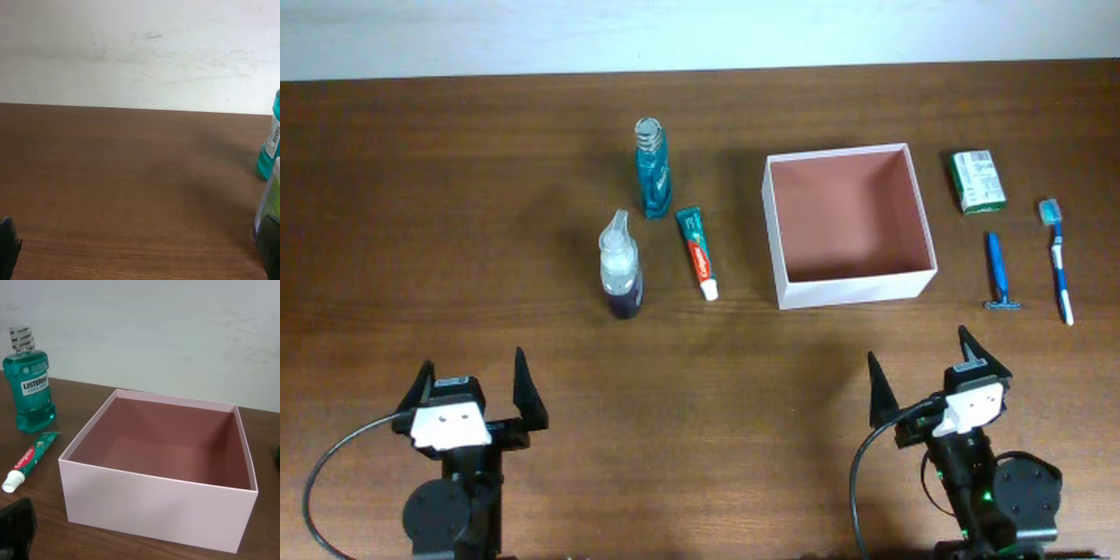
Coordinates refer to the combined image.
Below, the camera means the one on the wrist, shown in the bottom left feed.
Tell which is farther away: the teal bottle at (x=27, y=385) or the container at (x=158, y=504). the teal bottle
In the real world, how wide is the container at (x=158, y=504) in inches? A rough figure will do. about 8 in
